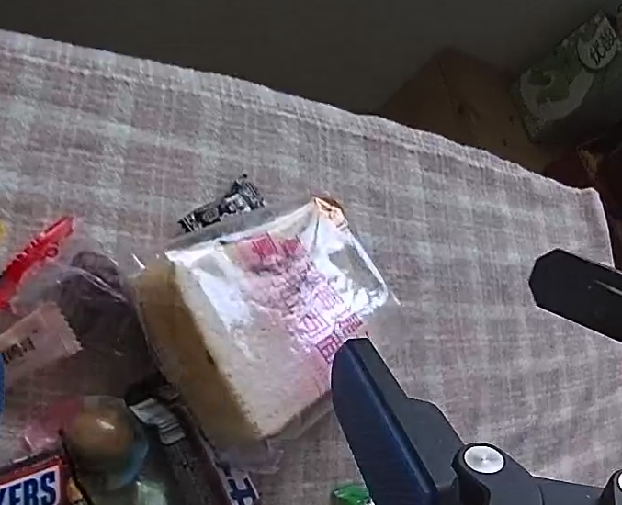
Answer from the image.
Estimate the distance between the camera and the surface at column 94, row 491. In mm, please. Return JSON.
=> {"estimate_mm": 207}
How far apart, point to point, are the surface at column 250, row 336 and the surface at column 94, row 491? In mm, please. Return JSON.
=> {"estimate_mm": 93}
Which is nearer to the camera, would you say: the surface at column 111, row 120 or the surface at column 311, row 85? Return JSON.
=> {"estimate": "surface at column 111, row 120"}
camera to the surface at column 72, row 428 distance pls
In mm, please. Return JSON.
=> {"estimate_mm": 201}
